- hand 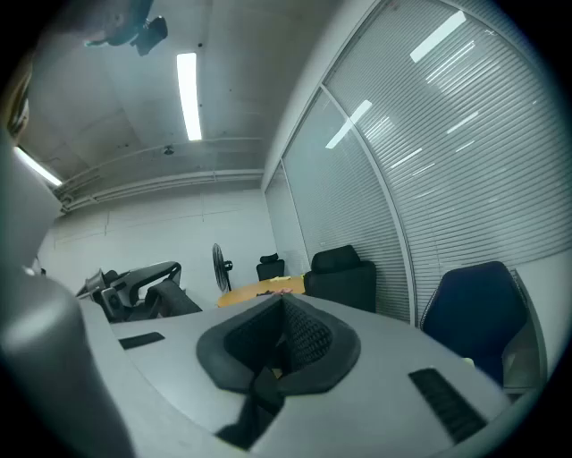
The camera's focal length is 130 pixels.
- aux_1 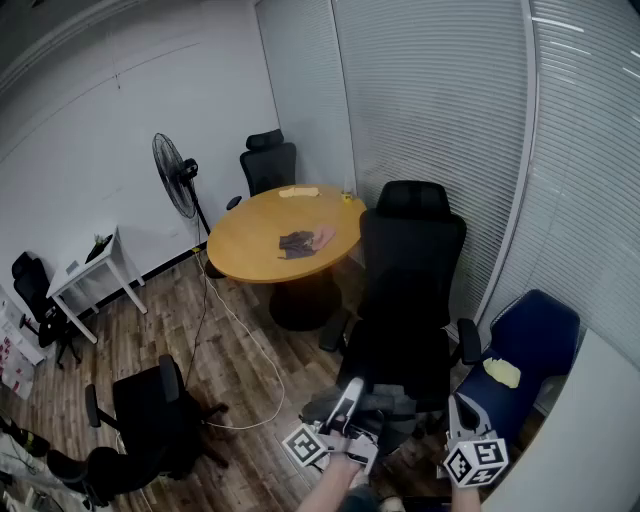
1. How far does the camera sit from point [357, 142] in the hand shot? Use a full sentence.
The photo places point [357, 142] in the hand shot at a depth of 2.5 ft.
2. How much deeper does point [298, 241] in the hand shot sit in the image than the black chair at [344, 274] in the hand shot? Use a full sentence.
The additional distance from the camera to point [298, 241] in the hand shot, beyond the black chair at [344, 274] in the hand shot, is 2.8 ft.
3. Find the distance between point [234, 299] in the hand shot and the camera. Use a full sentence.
The distance between the lens and point [234, 299] in the hand shot is 3.6 ft.
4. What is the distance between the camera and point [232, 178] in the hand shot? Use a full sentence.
Along the camera's viewing axis, point [232, 178] in the hand shot is 7.9 ft out.
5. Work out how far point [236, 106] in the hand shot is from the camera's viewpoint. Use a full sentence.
Point [236, 106] in the hand shot has a depth from the camera of 5.7 ft.
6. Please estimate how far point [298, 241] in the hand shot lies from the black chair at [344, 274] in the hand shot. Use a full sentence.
Between point [298, 241] in the hand shot and the black chair at [344, 274] in the hand shot, the distance is 2.9 ft.
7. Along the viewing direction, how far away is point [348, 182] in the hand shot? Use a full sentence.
The camera depth at point [348, 182] in the hand shot is 3.0 ft.
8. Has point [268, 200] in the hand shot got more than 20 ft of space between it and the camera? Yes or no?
No
